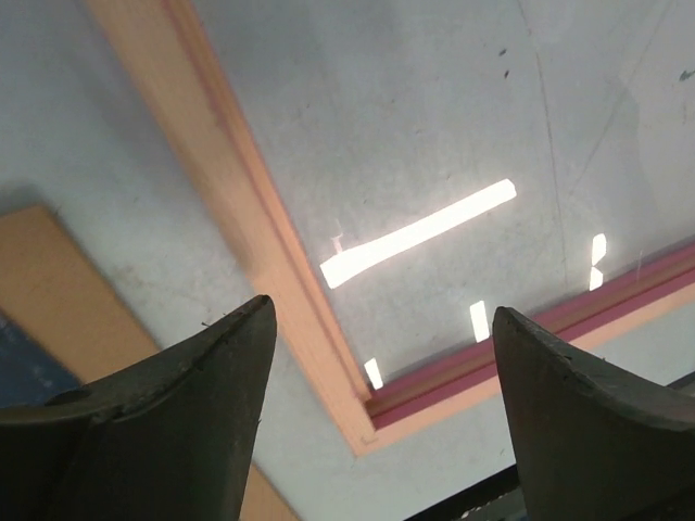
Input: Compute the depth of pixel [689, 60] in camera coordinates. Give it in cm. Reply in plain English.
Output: The depth of pixel [689, 60] is 17.9 cm.
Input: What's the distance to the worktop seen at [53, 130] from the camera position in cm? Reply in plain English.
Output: The worktop seen at [53, 130] is at a depth of 14.0 cm.
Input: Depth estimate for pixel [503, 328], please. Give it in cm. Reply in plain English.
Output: The camera sees pixel [503, 328] at a depth of 13.1 cm.
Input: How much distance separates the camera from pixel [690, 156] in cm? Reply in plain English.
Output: The depth of pixel [690, 156] is 20.9 cm.
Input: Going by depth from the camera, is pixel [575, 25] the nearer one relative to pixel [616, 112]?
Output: yep
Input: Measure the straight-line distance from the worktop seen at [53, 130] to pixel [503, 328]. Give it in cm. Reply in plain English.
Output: The worktop seen at [53, 130] and pixel [503, 328] sit about 14.1 cm from each other.
